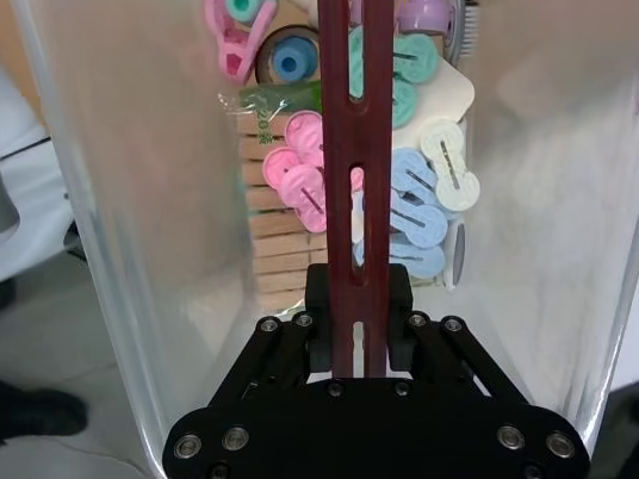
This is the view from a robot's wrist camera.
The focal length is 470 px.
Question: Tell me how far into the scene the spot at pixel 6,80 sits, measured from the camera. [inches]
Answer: 19.8

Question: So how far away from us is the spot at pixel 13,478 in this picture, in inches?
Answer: 47.5

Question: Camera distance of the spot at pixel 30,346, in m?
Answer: 1.072

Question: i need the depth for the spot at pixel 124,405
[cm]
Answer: 115.8

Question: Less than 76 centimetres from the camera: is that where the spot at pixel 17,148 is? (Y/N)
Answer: Y

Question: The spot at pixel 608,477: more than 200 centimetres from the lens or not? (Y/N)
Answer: N

